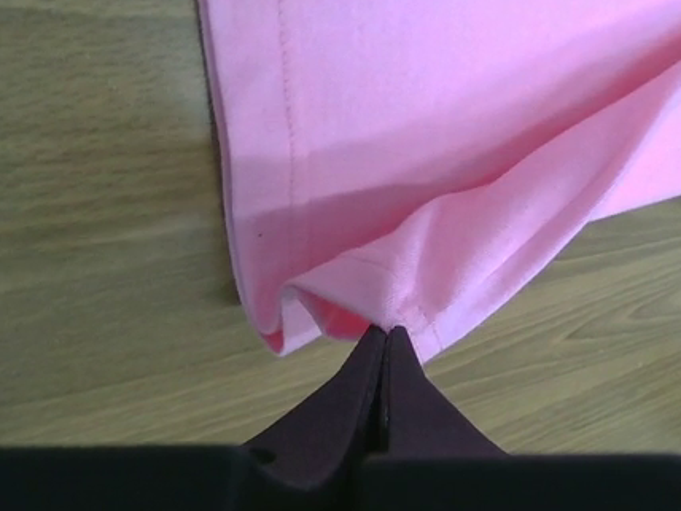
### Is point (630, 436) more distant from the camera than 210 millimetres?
Yes.

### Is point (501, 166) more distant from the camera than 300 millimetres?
No.

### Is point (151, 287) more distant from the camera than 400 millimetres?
No.

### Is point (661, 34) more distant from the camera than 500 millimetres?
No.

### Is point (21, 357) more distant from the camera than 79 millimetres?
Yes.

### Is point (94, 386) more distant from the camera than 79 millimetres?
Yes.

